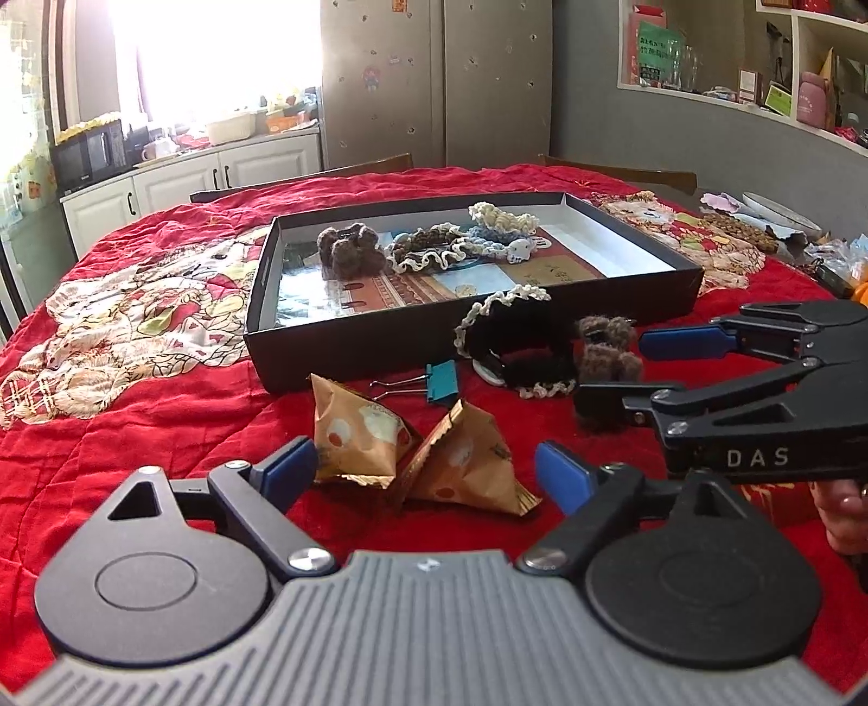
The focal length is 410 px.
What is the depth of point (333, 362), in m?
0.210
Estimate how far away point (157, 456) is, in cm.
16.9
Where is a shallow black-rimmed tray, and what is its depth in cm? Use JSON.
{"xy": [646, 283], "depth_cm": 24.0}
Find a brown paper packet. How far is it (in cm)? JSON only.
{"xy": [363, 442], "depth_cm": 14.6}
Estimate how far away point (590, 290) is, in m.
0.230
